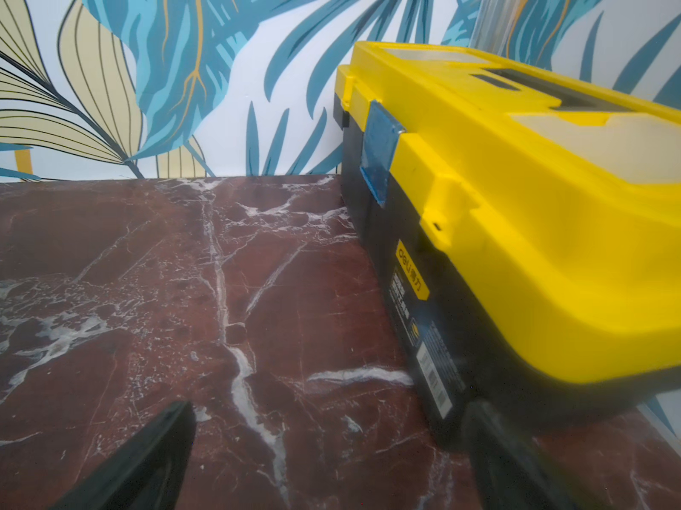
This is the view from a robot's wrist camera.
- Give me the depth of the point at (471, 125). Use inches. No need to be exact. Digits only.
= 6
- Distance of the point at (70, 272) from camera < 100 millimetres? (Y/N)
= N
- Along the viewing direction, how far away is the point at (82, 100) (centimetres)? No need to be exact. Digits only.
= 37
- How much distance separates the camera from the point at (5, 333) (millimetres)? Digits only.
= 227
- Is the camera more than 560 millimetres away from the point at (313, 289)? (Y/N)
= N
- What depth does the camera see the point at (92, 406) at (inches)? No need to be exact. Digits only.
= 8
